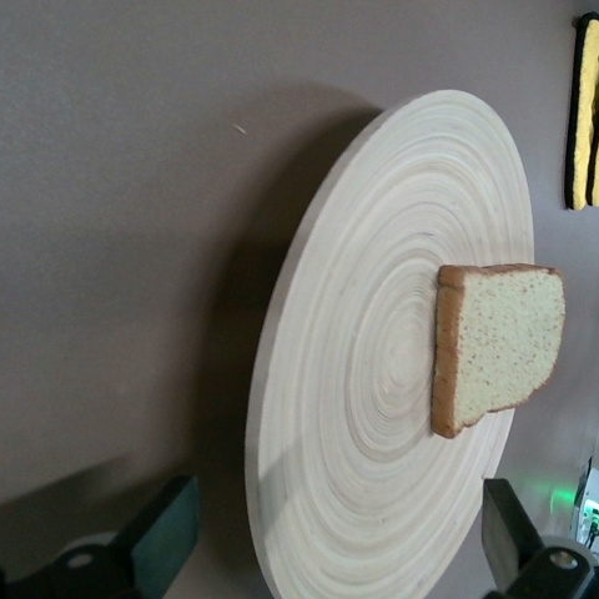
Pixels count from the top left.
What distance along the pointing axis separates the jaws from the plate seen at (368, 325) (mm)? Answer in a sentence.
It's 97 millimetres.

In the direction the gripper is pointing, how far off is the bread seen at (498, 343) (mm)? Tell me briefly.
Something like 185 millimetres.

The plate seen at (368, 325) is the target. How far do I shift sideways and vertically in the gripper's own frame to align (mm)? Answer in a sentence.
Move the gripper 8 millimetres right and 43 millimetres up.

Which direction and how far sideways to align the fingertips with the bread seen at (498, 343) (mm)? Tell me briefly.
101 millimetres right, roughly.

